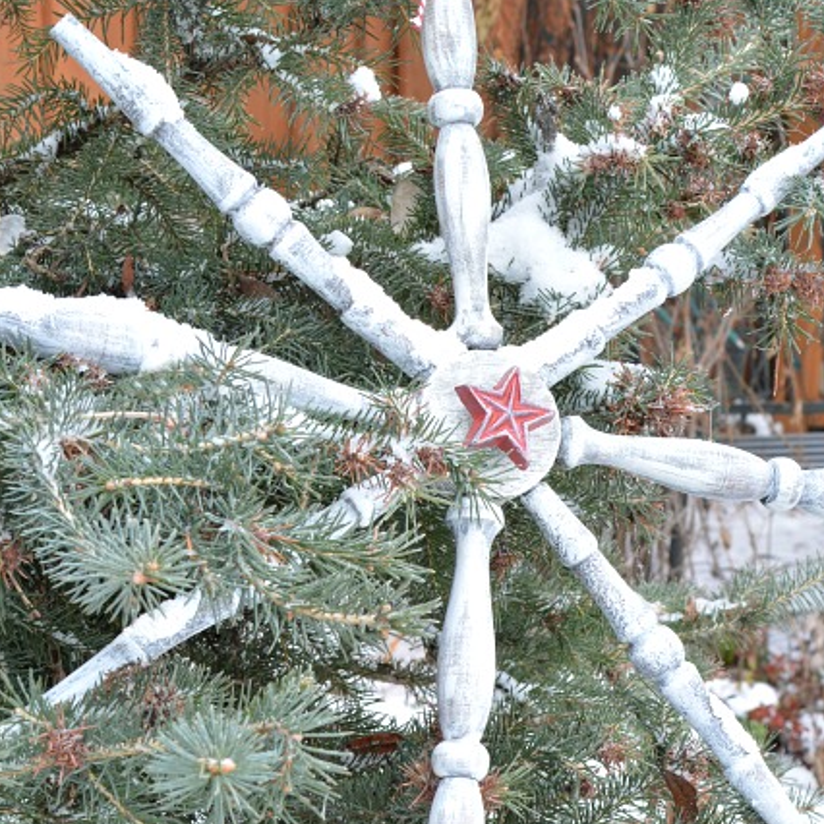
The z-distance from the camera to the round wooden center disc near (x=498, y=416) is 1.246 metres.
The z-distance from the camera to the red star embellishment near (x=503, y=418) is 1.246 metres.
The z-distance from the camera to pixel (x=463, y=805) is 1.210 metres.
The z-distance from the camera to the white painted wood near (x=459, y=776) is 1.226 metres.
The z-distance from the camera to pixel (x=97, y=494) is 1.108 metres.
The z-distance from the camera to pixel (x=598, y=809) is 1.416 metres.
